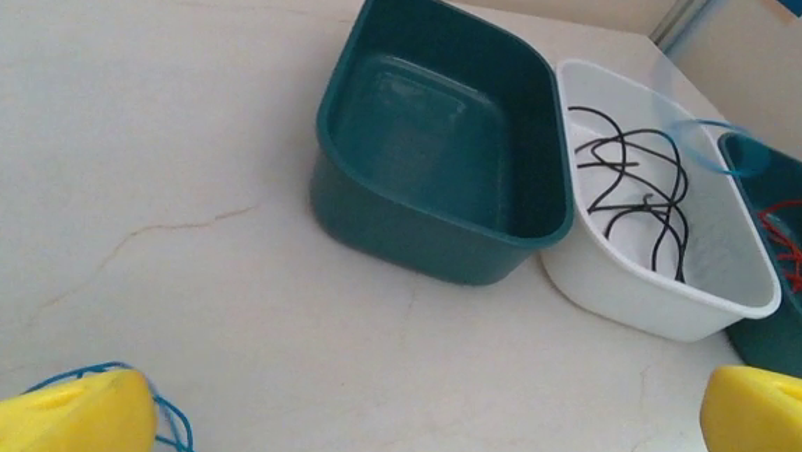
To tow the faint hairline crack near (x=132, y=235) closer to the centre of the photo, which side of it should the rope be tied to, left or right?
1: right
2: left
1

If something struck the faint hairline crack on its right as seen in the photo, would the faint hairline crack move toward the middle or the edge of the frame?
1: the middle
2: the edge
2

